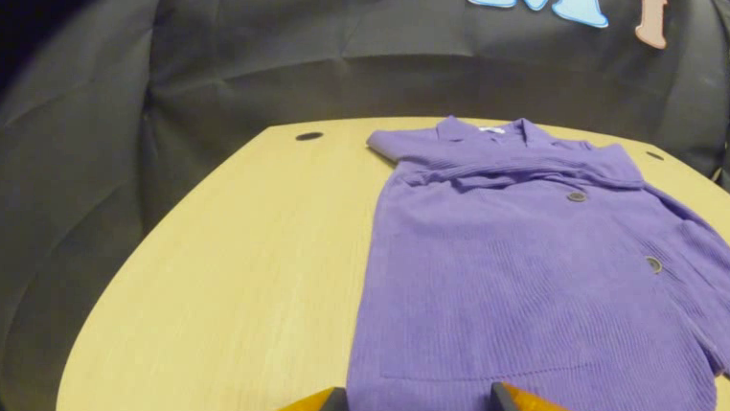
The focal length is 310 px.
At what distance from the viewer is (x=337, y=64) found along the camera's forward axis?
72.4 cm

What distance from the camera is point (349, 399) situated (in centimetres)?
13.5

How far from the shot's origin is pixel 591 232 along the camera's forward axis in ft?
0.840

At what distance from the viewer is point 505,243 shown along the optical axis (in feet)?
0.826

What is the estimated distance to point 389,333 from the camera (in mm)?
177

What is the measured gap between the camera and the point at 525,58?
0.642 m

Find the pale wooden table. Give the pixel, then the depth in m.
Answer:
(227,287), 0.237 m

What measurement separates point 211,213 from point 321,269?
0.221 metres

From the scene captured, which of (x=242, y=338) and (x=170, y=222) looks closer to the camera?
(x=242, y=338)

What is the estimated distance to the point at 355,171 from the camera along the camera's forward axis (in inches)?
17.62

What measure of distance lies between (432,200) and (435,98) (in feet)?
1.746

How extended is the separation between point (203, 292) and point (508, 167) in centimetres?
38.3

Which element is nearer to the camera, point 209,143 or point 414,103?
point 414,103

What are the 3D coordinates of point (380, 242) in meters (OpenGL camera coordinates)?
(0.014, -0.037, -0.269)

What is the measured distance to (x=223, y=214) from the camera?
368 millimetres

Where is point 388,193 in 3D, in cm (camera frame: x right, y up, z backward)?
(2.6, 1.6, -34.9)

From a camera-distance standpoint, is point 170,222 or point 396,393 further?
point 170,222

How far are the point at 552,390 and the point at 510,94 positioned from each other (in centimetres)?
80.0
